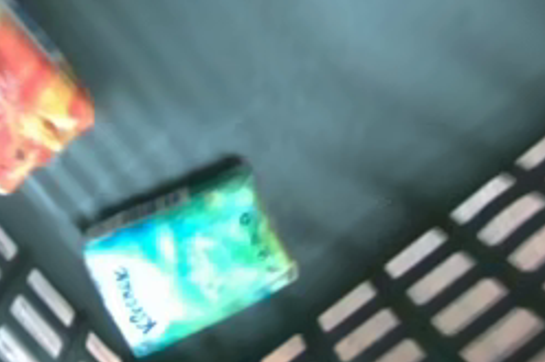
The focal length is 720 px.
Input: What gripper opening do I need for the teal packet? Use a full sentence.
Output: Side to side, the width of the teal packet is about 7.2 cm.
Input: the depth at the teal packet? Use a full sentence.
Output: The distance from the camera to the teal packet is 28.4 cm.
